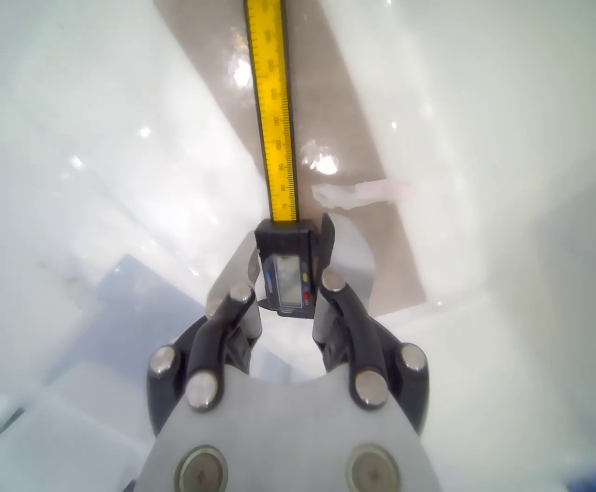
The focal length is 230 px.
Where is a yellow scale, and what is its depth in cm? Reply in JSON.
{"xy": [266, 16], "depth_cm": 8.2}
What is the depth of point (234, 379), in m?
0.062
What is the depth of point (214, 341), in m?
0.069
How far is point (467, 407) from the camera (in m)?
0.230
